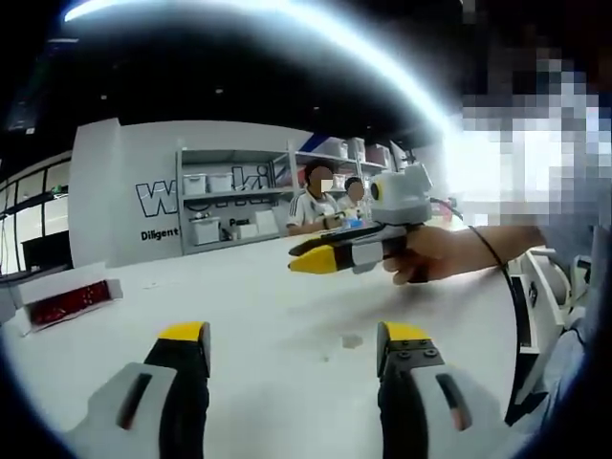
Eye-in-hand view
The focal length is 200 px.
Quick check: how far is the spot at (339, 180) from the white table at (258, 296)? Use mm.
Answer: 3319 millimeters
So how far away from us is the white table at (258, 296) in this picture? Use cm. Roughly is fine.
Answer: 33 centimeters
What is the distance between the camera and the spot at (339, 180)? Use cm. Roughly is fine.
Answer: 340 centimeters
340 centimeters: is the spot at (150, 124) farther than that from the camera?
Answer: No
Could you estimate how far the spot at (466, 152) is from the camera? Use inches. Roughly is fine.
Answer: 126 inches
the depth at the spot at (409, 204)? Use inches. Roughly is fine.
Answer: 9 inches
